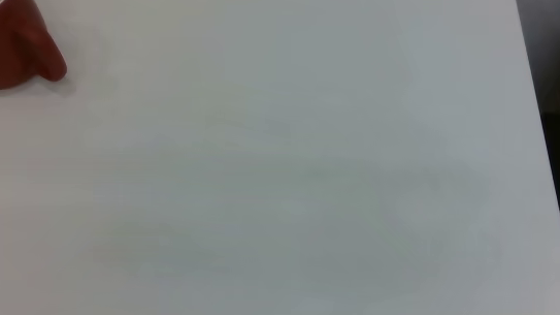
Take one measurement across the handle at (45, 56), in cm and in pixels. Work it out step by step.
Actual size ≈ 5.7 cm
Edges: (27, 22), (58, 79)
Apparent size = √((58 - 27)² + (79 - 22)²) = 65 px
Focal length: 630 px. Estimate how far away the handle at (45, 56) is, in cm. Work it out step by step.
Distance = focal length · actual size / apparent size = 630 · 5.7 / 65 = 55.2 cm
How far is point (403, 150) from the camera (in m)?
0.558
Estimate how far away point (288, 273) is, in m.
0.497
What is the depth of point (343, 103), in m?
0.581
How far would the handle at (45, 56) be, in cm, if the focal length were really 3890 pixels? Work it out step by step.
Distance = focal length · actual size / apparent size = 3890 · 5.7 / 65 = 341.1 cm
